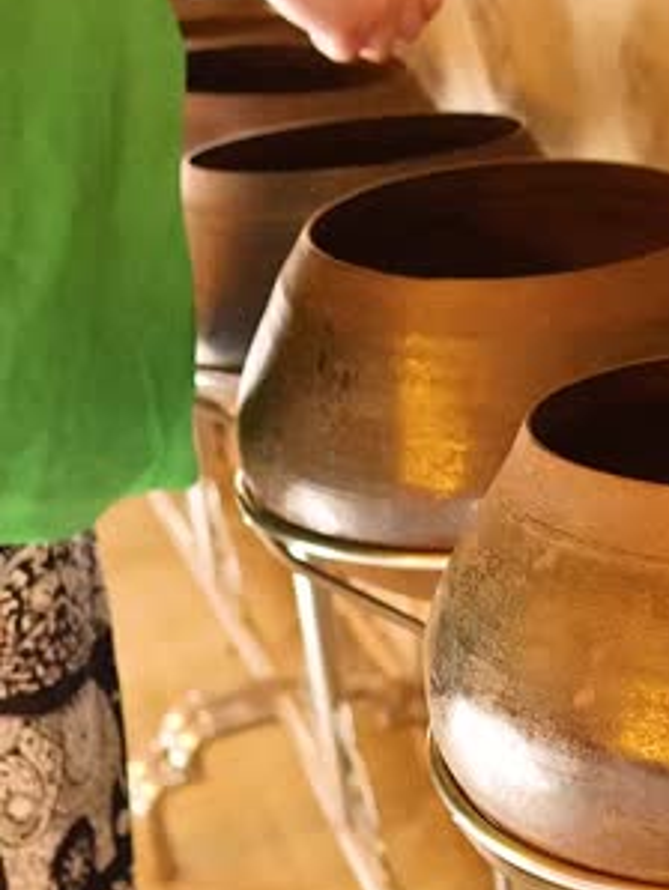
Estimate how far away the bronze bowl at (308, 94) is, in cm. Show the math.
Edges: (184, 128), (423, 88)
Physical size ≈ 14.2 cm
Size in the image = sqrt((423 - 184)^2 + (128 - 88)^2) = 242 px
Focal length ≈ 2320 px
Distance from the camera = focal length * physical size / size in the image = 2320 * 14.2 / 242 = 136.1 cm
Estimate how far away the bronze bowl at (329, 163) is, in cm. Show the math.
Edges: (197, 363), (521, 122)
Physical size ≈ 19.6 cm
Size in the image = sqrt((521 - 197)^2 + (363 - 122)^2) = 404 px
Distance from the camera = focal length * physical size / size in the image = 2320 * 19.6 / 404 = 112.6 cm
